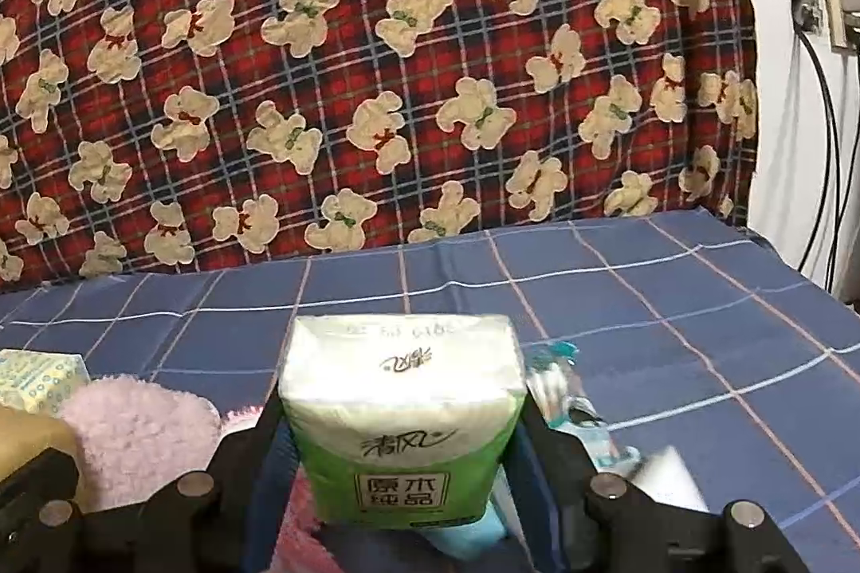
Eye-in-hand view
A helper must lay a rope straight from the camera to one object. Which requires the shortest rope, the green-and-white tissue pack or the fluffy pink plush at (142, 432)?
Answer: The green-and-white tissue pack.
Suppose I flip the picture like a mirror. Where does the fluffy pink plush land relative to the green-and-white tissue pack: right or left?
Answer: Right.
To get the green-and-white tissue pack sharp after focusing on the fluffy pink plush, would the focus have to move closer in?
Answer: Yes.
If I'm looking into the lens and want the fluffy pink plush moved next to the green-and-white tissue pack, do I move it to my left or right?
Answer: Left.
